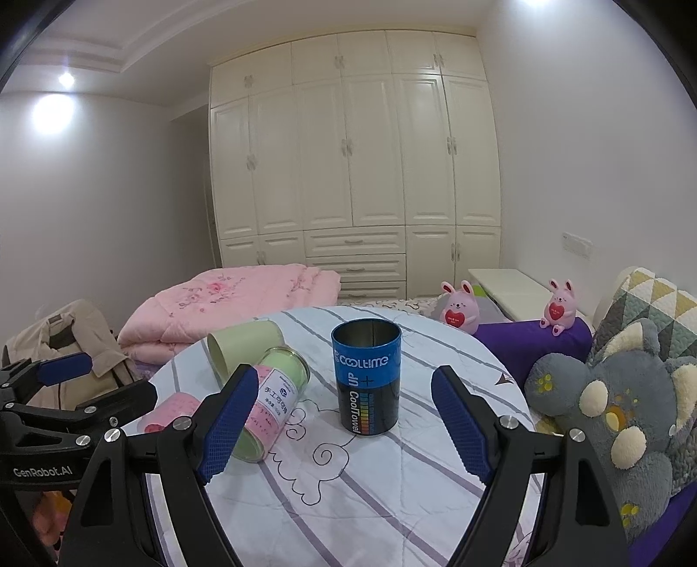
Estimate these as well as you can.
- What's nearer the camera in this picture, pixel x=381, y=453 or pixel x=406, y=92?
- pixel x=381, y=453
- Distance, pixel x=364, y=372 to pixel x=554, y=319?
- roughly 0.735 m
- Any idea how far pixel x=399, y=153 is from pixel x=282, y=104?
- roughly 1.034 m
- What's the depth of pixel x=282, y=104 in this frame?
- roughly 1.710 m
